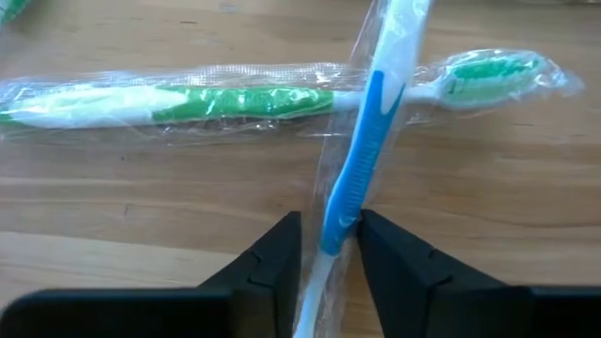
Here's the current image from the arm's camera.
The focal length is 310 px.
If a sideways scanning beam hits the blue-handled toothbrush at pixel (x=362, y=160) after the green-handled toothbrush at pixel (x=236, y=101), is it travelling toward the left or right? Right.
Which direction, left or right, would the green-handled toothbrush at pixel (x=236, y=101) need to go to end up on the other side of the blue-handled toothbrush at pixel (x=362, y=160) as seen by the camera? Right.
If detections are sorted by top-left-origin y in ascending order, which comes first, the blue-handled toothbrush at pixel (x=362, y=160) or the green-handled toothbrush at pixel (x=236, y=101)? The green-handled toothbrush.
